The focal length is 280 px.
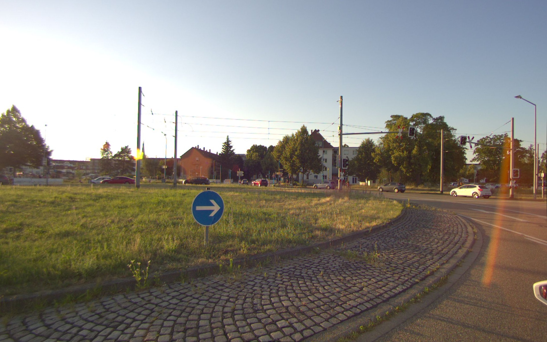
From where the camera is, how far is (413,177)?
2469 inches

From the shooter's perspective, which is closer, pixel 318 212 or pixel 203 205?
pixel 203 205

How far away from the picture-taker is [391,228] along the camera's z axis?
7590 millimetres

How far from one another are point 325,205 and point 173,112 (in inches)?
1050

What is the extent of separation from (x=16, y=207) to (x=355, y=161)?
183ft

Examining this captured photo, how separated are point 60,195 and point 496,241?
47.8 ft

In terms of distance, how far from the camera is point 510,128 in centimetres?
3136

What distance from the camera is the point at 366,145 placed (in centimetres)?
5926

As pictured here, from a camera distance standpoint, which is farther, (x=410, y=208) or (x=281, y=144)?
(x=281, y=144)

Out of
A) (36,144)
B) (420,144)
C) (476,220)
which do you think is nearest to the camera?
(476,220)

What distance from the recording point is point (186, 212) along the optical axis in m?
4.61

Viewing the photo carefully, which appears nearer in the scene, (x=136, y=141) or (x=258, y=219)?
(x=258, y=219)

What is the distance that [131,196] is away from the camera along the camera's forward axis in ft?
40.1

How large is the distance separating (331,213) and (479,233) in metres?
4.05

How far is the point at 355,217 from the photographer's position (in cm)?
857

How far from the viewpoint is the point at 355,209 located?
10891 mm

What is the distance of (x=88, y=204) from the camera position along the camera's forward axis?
31.2 ft

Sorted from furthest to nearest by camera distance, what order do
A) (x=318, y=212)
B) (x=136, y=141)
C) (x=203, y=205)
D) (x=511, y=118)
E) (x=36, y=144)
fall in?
1. (x=36, y=144)
2. (x=511, y=118)
3. (x=136, y=141)
4. (x=318, y=212)
5. (x=203, y=205)

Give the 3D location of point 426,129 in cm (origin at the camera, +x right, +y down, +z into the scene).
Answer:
(2981, -829, 5547)

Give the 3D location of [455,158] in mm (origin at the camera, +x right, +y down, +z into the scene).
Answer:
(36937, -2802, 57593)

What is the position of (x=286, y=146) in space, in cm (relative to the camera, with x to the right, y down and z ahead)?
(235, -549, 5906)

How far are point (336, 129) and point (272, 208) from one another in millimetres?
18395

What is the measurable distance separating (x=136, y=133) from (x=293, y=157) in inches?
1430
